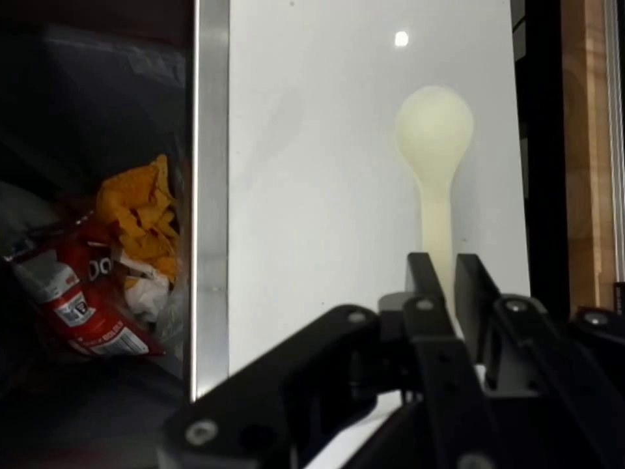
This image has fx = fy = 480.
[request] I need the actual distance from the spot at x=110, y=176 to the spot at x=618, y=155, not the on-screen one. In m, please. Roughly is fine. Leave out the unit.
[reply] 0.51
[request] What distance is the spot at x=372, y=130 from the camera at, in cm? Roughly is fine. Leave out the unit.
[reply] 30
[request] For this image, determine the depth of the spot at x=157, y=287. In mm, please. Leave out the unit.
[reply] 555
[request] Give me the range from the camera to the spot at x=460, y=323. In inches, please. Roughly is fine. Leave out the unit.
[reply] 6
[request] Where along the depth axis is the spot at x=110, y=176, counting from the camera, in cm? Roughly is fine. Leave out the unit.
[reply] 55
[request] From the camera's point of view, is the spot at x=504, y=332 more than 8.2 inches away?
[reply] No
